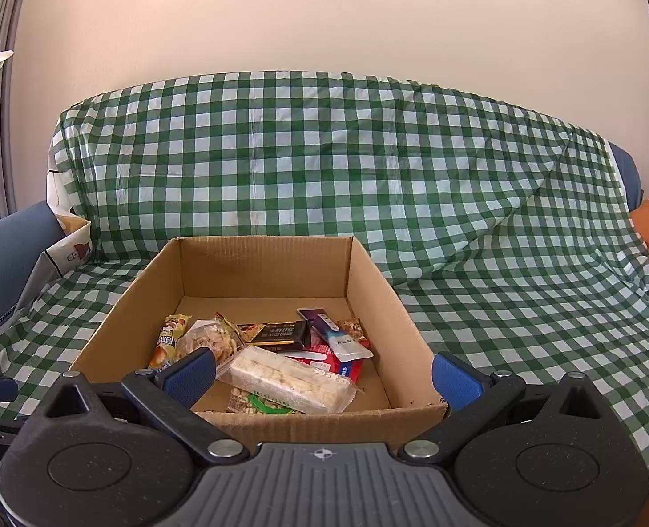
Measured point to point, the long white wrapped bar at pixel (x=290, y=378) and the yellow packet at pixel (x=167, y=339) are 7.0 inches apart.
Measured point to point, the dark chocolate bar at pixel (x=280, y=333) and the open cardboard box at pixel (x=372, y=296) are 4.6 inches apart.
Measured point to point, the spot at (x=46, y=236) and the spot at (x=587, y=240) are 54.7 inches apart.
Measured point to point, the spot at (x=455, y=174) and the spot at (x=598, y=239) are 21.4 inches apart.
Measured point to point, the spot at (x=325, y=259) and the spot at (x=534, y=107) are 37.5 inches apart.
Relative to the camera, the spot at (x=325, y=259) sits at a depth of 20.0 inches.
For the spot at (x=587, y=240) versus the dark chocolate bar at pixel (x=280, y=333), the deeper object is the spot at (x=587, y=240).
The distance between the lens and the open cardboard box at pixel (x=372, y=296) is 15.7 inches.
